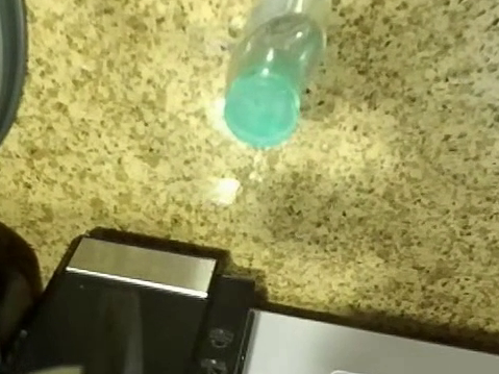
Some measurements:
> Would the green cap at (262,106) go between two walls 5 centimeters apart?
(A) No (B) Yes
B
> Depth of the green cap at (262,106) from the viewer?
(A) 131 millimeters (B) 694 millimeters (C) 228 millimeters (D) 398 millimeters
C
